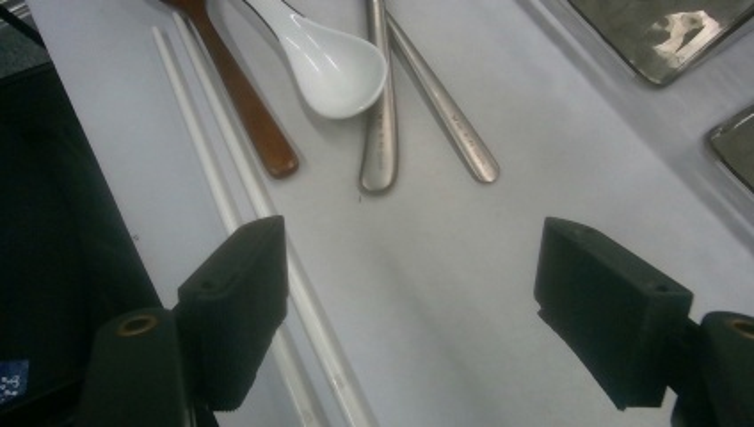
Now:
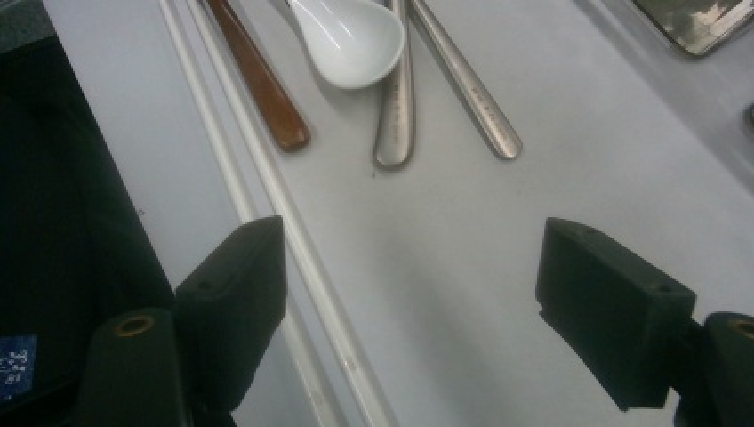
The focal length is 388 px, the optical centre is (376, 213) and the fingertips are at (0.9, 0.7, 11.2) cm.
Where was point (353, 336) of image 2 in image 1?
[341, 355]
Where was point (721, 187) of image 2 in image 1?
[685, 207]
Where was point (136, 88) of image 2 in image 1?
[131, 116]
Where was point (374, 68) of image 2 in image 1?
[359, 99]
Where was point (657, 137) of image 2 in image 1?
[625, 161]
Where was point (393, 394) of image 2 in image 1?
[381, 410]
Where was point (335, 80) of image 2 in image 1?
[322, 111]
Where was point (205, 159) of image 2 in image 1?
[197, 185]
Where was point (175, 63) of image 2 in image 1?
[169, 93]
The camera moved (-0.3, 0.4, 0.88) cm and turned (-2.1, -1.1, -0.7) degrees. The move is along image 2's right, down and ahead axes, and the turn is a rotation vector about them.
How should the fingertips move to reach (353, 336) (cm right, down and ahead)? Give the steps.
Same point in image 1: (341, 355)
Lens distortion: small
Without the rotation = (341, 355) rotated by (2.1, 1.1, 0.7) degrees = (347, 338)
Shift in x = 347 − 353 = -6 px, too small to triangulate
Estimated depth ≈ 16.2 cm
Right of the camera = (x − centre x) × depth ÷ focal length = (353 − 376) × 16.2 ÷ 388 = -1.0 cm
Down from the camera = (y − centre y) × depth ÷ focal length = (336 − 213) × 16.2 ÷ 388 = 5.1 cm
Offset = (right, down, depth) − fingertips = (-1.0, 5.1, 16.2) − (0.9, 0.7, 11.2) = (-1.9, 4.4, 5.0) cm
Would the fingertips close on that exact spot? no
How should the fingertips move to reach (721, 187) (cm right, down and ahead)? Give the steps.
Same point in image 1: (685, 207)
Lens distortion: small
Without the rotation = (685, 207) rotated by (2.1, 1.1, 0.7) degrees = (698, 196)
Shift in x = 698 − 721 = -23 px
Pixels from centre = 698 − 376 = 322 px
Depth = (focal length × move right − pixels from centre × move ahead) ÷ shift = (388 × (-0.3) − 322 × 0.88) ÷ (-23) = (-116.4 − 283.36) ÷ (-23) = -399.76 ÷ (-23) = 17.4 cm
Right of the camera = (x − centre x) × depth ÷ focal length = (721 − 376) × 17.4 ÷ 388 = 15.5 cm
Down from the camera = (y − centre y) × depth ÷ focal length = (187 − 213) × 17.4 ÷ 388 = -1.2 cm
Offset = (right, down, depth) − fingertips = (15.5, -1.2, 17.4) − (0.9, 0.7, 11.2) = (14.6, -1.9, 6.2) cm
Would the fingertips close on that exact spot? no
